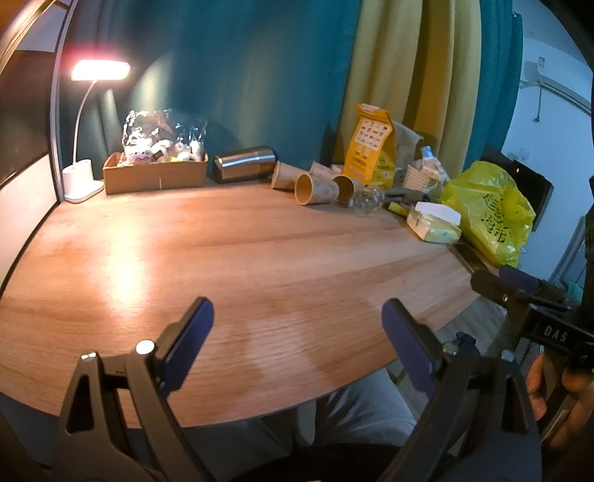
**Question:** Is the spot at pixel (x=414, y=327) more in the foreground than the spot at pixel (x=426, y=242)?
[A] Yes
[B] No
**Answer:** [A]

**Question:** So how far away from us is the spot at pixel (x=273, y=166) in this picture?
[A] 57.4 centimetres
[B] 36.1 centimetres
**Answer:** [A]

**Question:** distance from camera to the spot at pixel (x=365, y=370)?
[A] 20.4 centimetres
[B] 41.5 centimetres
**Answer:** [A]

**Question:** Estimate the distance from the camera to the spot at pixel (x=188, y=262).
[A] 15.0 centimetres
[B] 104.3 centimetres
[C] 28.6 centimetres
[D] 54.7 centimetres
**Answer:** [C]

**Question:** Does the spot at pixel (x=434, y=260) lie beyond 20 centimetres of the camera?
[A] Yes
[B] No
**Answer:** [A]

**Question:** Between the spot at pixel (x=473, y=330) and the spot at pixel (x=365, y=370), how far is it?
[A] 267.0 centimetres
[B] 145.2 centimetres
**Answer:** [B]

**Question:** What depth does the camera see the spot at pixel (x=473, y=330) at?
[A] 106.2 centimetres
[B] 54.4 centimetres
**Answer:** [A]

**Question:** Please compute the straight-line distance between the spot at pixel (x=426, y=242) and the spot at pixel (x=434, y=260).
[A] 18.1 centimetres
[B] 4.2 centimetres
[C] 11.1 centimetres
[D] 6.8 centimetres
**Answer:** [D]

